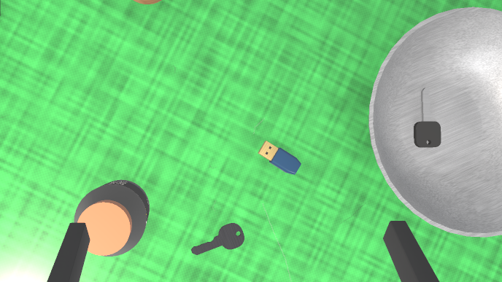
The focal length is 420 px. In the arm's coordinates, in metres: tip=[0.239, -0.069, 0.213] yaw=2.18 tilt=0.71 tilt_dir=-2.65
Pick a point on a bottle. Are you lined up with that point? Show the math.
Bottle: at (114, 217)
Going straight down, the gripper lands at: (194, 188)
Error right in the image ~ -0.053 m
Error up in the image ~ -0.008 m
Image right, in the arm's axes = (cos(yaw), sin(yaw)) = (cos(2.18), sin(2.18)) = (-0.572, 0.820)
Image up, in the arm's axes = (-sin(yaw), cos(yaw)) = (-0.820, -0.572)
Move = error right * image right + error up * image up = -0.053 * (-0.572, 0.820) + (-0.008) * (-0.820, -0.572) = (0.037, -0.039) m
Target = tip + move = (0.239, -0.069) + (0.037, -0.039) = (0.276, -0.108) m
Distance to move = sqrt(0.037**2 + (-0.039)**2) = 0.054 m
Lined up (within 0.02 m)? 0.054 >= 0.02, so no
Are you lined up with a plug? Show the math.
Plug: at (279, 158)
Going straight down, the gripper lands at: (194, 188)
Error right in the image ~ 0.068 m
Error up in the image ~ 0.024 m
Image right, in the arm's axes = (cos(yaw), sin(yaw)) = (cos(2.18), sin(2.18)) = (-0.572, 0.820)
Image up, in the arm's axes = (-sin(yaw), cos(yaw)) = (-0.820, -0.572)
Move = error right * image right + error up * image up = 0.068 * (-0.572, 0.820) + 0.024 * (-0.820, -0.572) = (-0.059, 0.042) m
Target = tip + move = (0.239, -0.069) + (-0.059, 0.042) = (0.180, -0.027) m
Distance to move = sqrt((-0.059)**2 + 0.042**2) = 0.072 m
Lined up (within 0.02 m)? 0.072 >= 0.02, so no
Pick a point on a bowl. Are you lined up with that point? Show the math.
Bowl: at (465, 114)
Going straight down, the gripper lands at: (194, 188)
Error right in the image ~ 0.233 m
Error up in the image ~ 0.061 m
Image right, in the arm's axes = (cos(yaw), sin(yaw)) = (cos(2.18), sin(2.18)) = (-0.572, 0.820)
Image up, in the arm's axes = (-sin(yaw), cos(yaw)) = (-0.820, -0.572)
Move = error right * image right + error up * image up = 0.233 * (-0.572, 0.820) + 0.061 * (-0.820, -0.572) = (-0.183, 0.156) m
Target = tip + move = (0.239, -0.069) + (-0.183, 0.156) = (0.056, 0.087) m
Distance to move = sqrt((-0.183)**2 + 0.156**2) = 0.240 m
Lined up (within 0.02 m)? 0.240 >= 0.02, so no
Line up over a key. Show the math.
Key: at (222, 239)
Going straight down, the gripper lands at: (194, 188)
Error right in the image ~ 0.022 m
Error up in the image ~ -0.041 m
Image right, in the arm's axes = (cos(yaw), sin(yaw)) = (cos(2.18), sin(2.18)) = (-0.572, 0.820)
Image up, in the arm's axes = (-sin(yaw), cos(yaw)) = (-0.820, -0.572)
Move = error right * image right + error up * image up = 0.022 * (-0.572, 0.820) + (-0.041) * (-0.820, -0.572) = (0.021, 0.041) m
Target = tip + move = (0.239, -0.069) + (0.021, 0.041) = (0.260, -0.028) m
Distance to move = sqrt(0.021**2 + 0.041**2) = 0.046 m
Lined up to begin with (within 0.02 m)? 0.046 >= 0.02, so no
